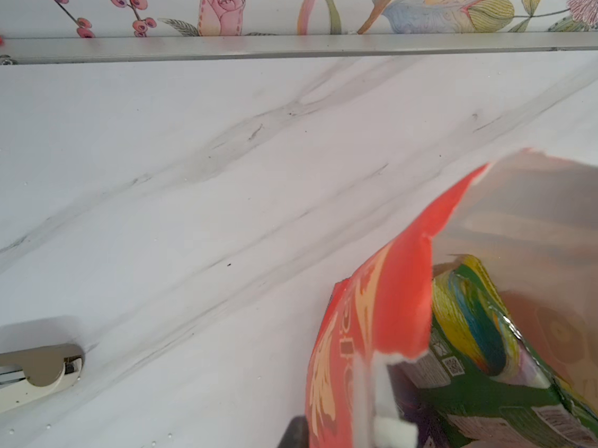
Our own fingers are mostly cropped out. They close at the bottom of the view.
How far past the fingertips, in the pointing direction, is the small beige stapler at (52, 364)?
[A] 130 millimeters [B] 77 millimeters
A
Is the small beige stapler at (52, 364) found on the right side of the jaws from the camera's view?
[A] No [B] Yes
A
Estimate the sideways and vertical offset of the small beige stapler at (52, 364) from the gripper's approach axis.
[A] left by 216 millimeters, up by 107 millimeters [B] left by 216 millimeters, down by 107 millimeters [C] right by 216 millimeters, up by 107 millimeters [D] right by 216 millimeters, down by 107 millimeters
B
